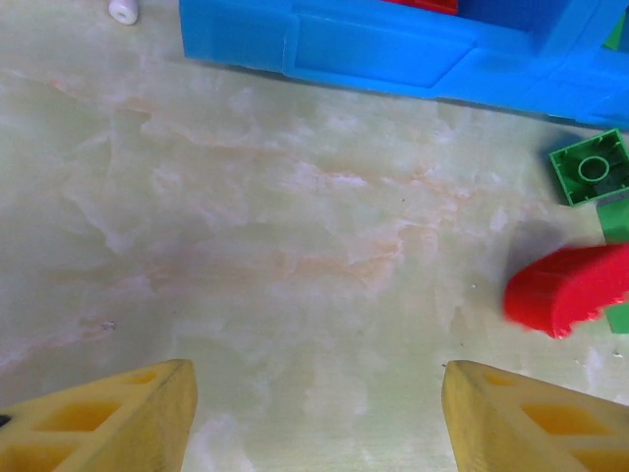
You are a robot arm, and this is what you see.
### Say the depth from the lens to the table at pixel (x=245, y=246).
16.6 centimeters.

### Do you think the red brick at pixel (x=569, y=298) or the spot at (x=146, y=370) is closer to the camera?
The spot at (x=146, y=370).

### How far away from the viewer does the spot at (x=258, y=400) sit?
15.2 centimeters.

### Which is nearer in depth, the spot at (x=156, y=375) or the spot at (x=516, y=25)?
The spot at (x=156, y=375).

